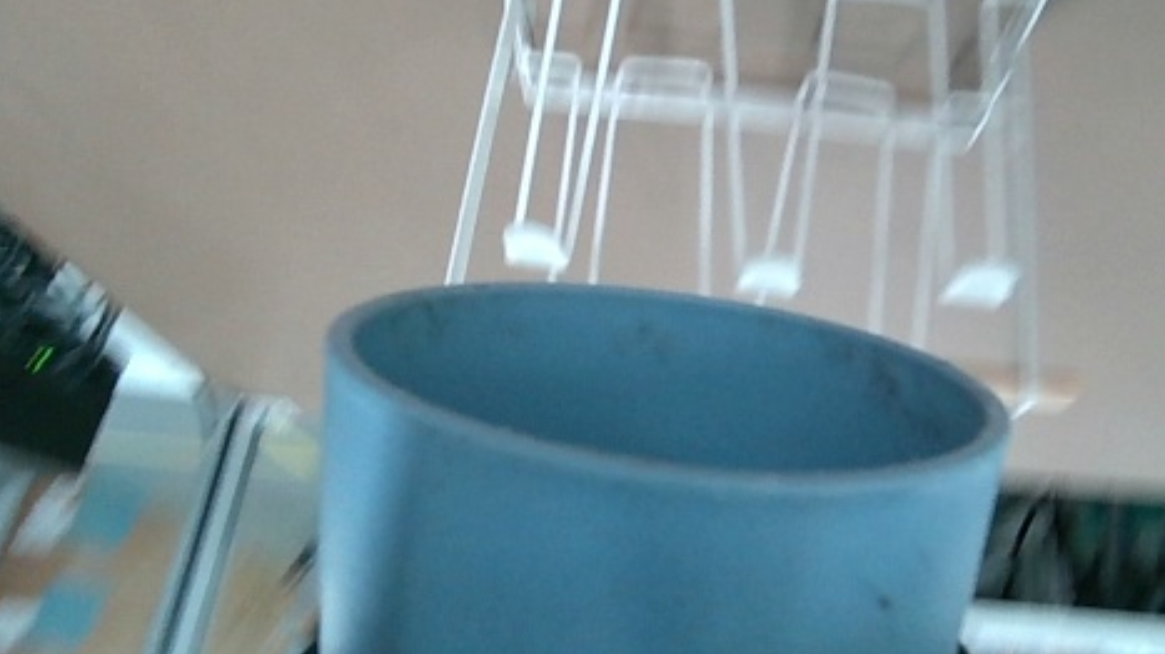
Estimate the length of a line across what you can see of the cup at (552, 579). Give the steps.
Real size ~ 6.8 cm
Edges: (320, 579), (974, 579)
Apparent size = 974 - 320 = 654 px
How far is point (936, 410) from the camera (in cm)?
12.4
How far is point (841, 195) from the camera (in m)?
0.568
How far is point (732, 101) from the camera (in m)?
0.482
